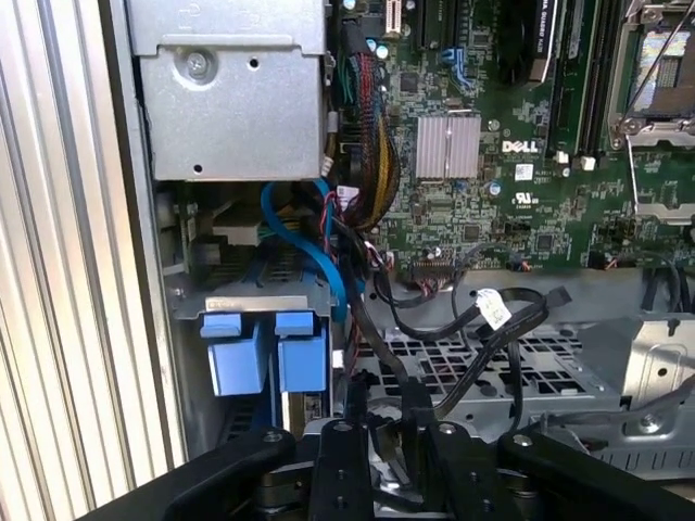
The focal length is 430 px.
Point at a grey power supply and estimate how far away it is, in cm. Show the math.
Pixel: (234, 88)
Edges: (142, 90), (319, 90)
Size in pixels = 319 - 142 = 177 px
Physical size ≈ 6.2 cm
Distance = focal length × physical size / size in pixels = 430 × 6.2 / 177 = 15.1 cm
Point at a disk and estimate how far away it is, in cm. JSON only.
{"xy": [299, 359], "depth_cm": 19.3}
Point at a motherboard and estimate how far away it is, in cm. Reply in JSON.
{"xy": [489, 163], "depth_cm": 30.6}
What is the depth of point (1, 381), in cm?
36.1
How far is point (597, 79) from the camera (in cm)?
27.5
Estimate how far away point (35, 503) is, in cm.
39.7
